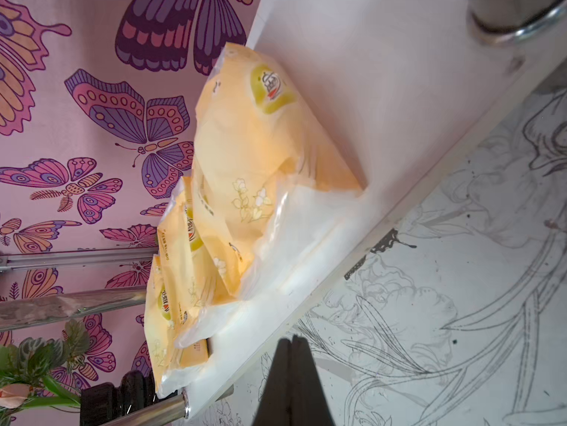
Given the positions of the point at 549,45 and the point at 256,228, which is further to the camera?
the point at 256,228

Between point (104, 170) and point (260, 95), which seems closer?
point (260, 95)

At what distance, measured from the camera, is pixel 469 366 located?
140 mm

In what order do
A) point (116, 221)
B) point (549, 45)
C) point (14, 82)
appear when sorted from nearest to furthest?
1. point (549, 45)
2. point (14, 82)
3. point (116, 221)

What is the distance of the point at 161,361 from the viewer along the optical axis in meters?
0.280

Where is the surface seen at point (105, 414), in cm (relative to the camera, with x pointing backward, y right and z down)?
(-55.2, -37.4, 39.8)

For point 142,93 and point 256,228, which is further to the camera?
point 142,93

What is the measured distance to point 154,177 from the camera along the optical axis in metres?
0.604

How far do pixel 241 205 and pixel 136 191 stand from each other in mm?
599

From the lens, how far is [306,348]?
87mm

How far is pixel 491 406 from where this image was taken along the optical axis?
0.431 feet

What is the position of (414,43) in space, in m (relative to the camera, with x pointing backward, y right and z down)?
(-0.104, 0.056, -0.067)

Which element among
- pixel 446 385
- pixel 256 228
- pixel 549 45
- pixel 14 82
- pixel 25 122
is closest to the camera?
pixel 549 45

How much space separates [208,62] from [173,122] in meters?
0.136

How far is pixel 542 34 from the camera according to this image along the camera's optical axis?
3.05 inches

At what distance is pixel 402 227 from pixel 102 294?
0.425 m

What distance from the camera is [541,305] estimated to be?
0.382 feet

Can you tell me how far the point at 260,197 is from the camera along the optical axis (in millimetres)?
126

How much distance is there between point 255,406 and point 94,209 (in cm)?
59.1

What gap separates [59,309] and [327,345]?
365 mm

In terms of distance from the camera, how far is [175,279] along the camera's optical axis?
0.259m

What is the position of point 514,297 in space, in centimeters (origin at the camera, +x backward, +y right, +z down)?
(-12.4, 11.8, 4.0)

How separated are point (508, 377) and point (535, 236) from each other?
6.9 cm
